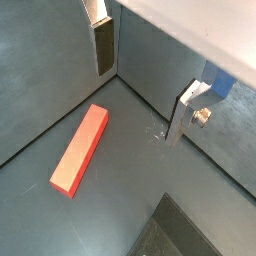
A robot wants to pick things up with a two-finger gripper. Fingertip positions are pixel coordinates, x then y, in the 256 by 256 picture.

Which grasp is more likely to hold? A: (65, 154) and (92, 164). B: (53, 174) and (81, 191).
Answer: A

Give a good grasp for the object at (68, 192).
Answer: [[69, 141], [99, 154]]

